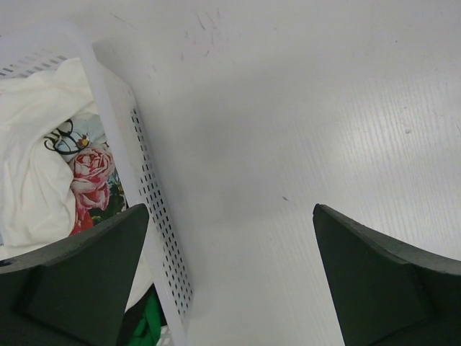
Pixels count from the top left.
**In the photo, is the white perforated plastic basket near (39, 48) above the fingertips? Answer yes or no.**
Yes.

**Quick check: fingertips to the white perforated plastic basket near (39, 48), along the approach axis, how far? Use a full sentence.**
Along the gripper's pointing direction, the white perforated plastic basket near (39, 48) lies ahead of the fingertips by 15.8 centimetres.

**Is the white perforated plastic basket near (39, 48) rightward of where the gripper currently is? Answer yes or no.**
No

